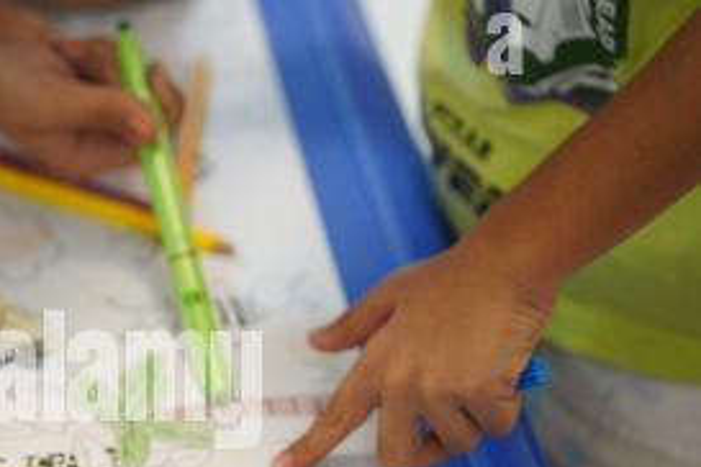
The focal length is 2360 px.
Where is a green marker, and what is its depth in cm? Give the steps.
Position in the image: (175, 227)
Edge pixels: (124, 24), (219, 399)
Apparent span = √((219 − 124)² + (399 − 24)²) = 387 px
Physical span ≈ 15.0 cm
Distance from the camera = focal length × physical span / apparent span = 2360 × 15.0 / 387 = 91.5 cm
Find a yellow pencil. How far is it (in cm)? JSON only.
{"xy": [42, 188], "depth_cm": 96.3}
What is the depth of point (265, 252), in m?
0.943
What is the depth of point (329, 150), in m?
0.990
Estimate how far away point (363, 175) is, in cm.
97.6
